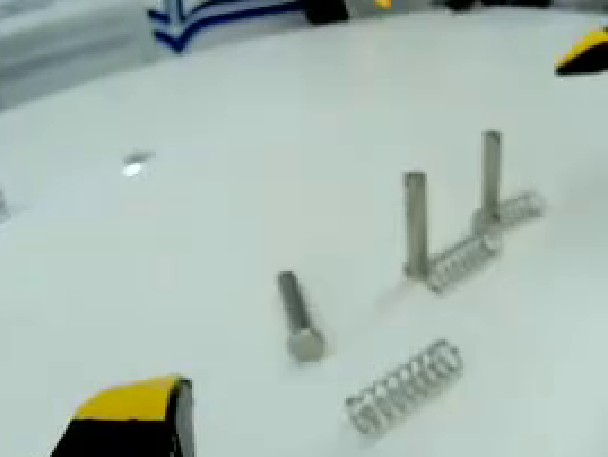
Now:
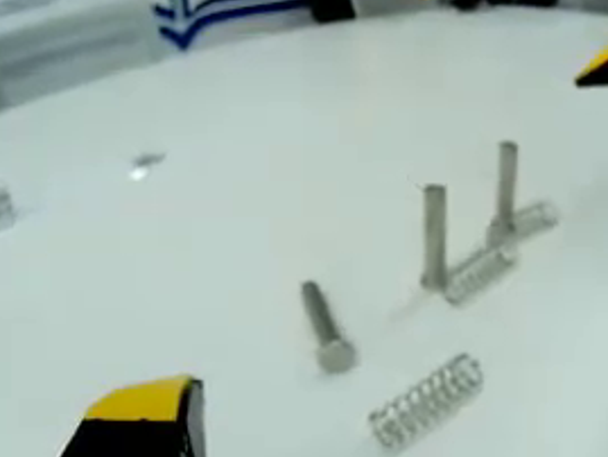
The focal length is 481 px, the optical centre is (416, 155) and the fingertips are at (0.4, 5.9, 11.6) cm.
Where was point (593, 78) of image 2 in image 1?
[574, 66]
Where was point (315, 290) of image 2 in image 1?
[291, 280]
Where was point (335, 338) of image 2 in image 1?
[306, 325]
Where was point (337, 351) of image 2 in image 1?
[308, 339]
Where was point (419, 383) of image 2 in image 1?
[397, 369]
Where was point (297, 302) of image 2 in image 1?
[274, 292]
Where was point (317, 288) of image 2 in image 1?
[293, 278]
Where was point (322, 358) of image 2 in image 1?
[293, 346]
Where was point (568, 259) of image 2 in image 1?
[555, 248]
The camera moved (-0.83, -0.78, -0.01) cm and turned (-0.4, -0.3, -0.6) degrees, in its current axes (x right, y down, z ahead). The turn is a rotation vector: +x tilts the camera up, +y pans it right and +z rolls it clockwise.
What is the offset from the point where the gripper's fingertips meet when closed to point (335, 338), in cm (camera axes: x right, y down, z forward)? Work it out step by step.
Match in image 1: (306, 325)
Lens distortion: too large to triangulate
Depth by eye ~ 20.4 cm
Right of the camera ~ -3.7 cm
Down from the camera ~ 8.2 cm
From the fingertips = (right, down, depth) - fingertips = (-3.7, 8.2, 20.4) - (0.4, 5.9, 11.6) = (-4.1, 2.3, 8.8) cm
Between the fingers? no
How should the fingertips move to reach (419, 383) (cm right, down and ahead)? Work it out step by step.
Match in image 1: (397, 369)
Lens distortion: significant, but it mostly cancels in the depth
With the camera's turn undone = (397, 369) rotated by (0.4, 0.3, 0.6) degrees = (397, 365)
Shift in x = 397 - 419 = -22 px
Pixels from centre = 397 - 416 = -19 px
Depth = (focal length * move right - pixels from centre * move ahead) / shift = (481 * (-0.83) - (-19) * (-0.01)) / (-22) = (-399.23 - 0.19) / (-22) = -399.42 / (-22) = 18.2 cm
Right of the camera ~ 0.1 cm
Down from the camera ~ 9.4 cm
From the fingertips = (right, down, depth) - fingertips = (0.1, 9.4, 18.2) - (0.4, 5.9, 11.6) = (-0.3, 3.5, 6.6) cm
Between the fingers? no
